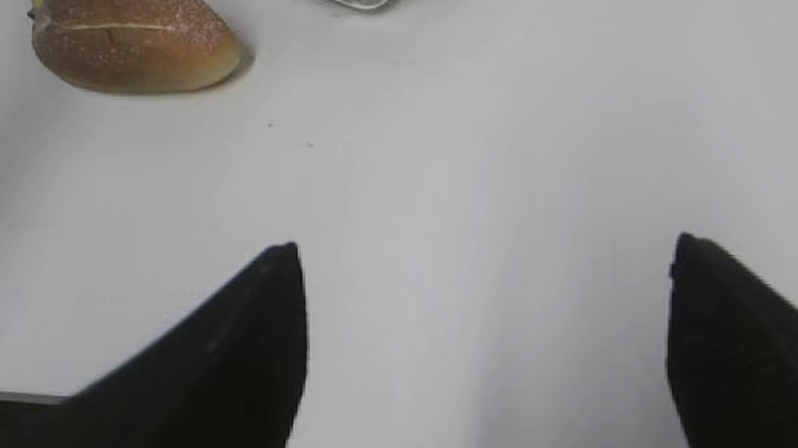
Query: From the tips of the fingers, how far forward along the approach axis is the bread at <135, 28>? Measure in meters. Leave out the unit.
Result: 0.288
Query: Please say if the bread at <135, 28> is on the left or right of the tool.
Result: left
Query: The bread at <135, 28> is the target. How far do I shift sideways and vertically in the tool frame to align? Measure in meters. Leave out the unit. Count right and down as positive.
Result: [-0.177, 0.038]
